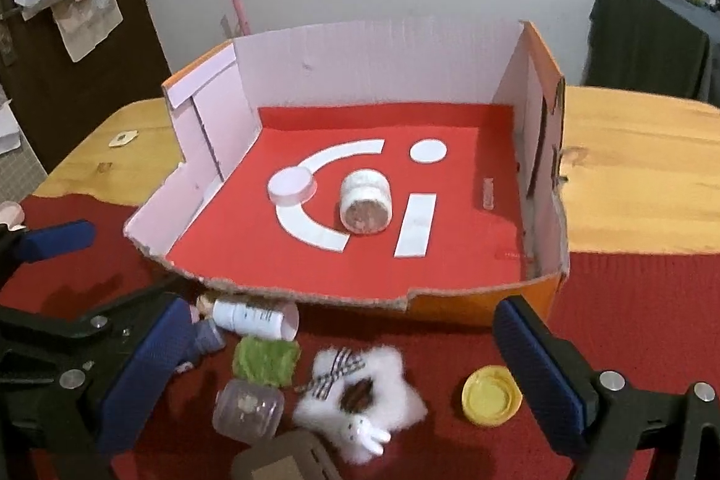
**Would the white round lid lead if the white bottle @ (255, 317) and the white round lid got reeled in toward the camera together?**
no

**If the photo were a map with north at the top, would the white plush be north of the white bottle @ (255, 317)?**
no

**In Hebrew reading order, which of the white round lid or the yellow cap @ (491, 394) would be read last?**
the white round lid

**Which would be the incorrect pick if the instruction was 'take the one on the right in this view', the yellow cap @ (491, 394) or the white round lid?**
the white round lid

